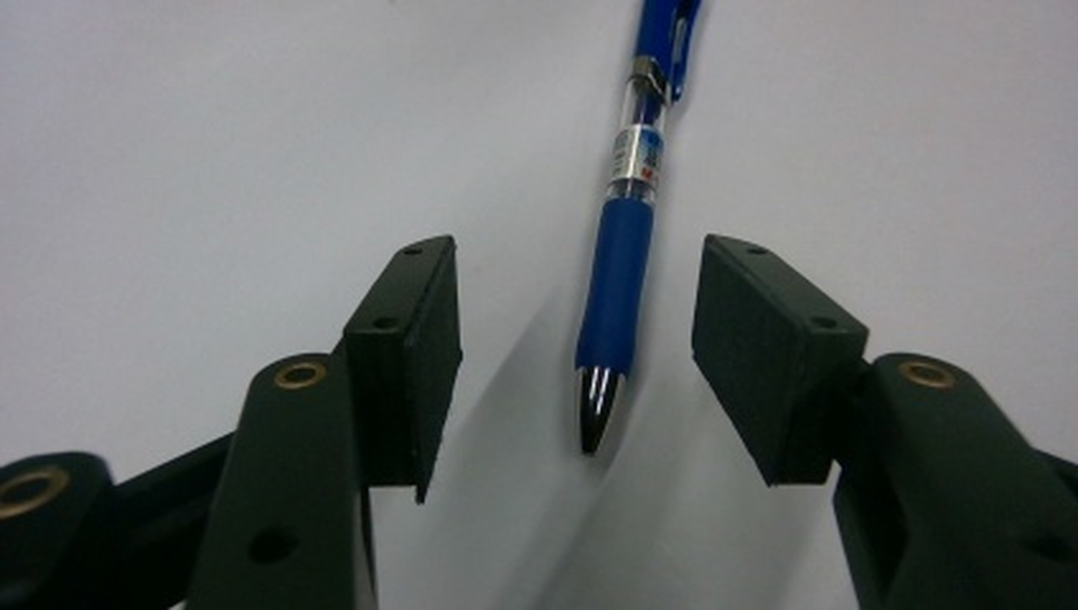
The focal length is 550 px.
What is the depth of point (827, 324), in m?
0.072
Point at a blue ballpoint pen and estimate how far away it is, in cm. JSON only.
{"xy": [619, 273], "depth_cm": 11.6}
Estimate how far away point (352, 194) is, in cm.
14.3
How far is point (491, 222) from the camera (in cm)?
13.5
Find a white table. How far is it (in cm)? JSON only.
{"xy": [217, 141], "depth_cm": 15.7}
